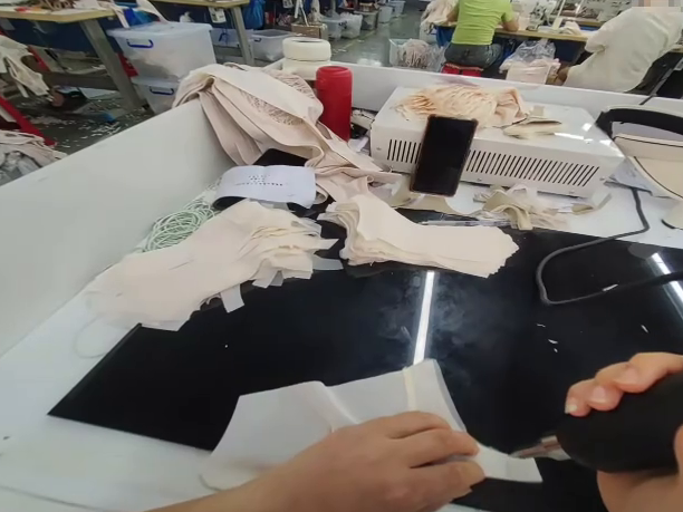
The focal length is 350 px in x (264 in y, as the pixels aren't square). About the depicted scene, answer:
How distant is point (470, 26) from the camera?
2086 millimetres

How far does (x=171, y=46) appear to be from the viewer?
6.277 ft

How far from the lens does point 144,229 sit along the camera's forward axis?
45.9cm

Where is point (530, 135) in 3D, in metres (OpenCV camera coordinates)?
(0.293, -0.248, 0.491)

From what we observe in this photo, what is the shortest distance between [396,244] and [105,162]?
0.332 meters

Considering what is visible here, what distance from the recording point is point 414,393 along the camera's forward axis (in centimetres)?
30.3

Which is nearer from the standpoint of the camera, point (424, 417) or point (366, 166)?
point (424, 417)

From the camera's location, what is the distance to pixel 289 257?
15.77 inches

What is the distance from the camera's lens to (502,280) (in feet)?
1.351

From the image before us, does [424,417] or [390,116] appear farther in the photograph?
[390,116]

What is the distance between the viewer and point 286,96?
523 millimetres

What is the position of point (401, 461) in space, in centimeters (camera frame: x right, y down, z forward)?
(3.9, 16.9, 22.6)

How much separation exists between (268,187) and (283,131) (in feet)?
0.415

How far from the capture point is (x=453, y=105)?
1.607 feet

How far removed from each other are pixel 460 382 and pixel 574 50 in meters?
3.527

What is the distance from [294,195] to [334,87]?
0.282 m

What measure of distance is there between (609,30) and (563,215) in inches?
99.15

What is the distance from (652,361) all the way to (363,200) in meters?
0.343

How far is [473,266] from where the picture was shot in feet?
1.342

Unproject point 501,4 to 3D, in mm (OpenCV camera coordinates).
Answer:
(1048, -2191, 2008)
